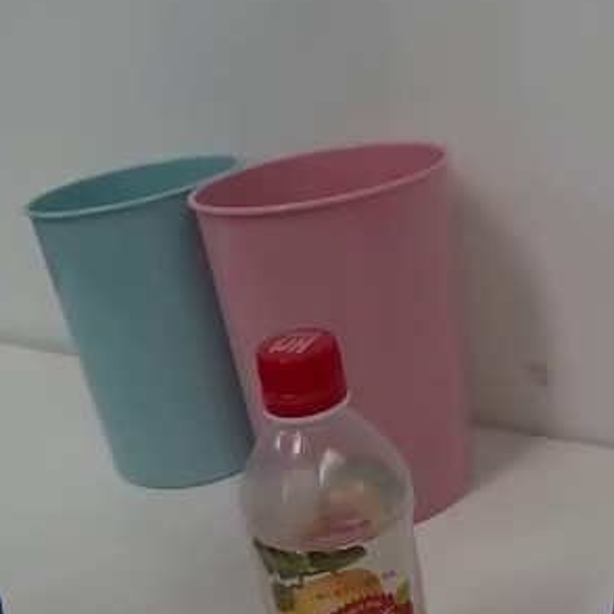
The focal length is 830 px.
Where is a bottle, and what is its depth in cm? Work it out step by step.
Pixel: (343, 579)
Edge pixels: (265, 585), (416, 554)
Size in the image = sqrt((416 - 265)**2 + (585 - 554)**2) = 154 px
Actual size ~ 6.0 cm
Distance = focal length * actual size / size in the image = 830 * 6.0 / 154 = 32.3 cm
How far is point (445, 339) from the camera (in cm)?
51.0
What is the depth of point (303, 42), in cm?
58.8
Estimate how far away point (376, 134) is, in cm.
58.5
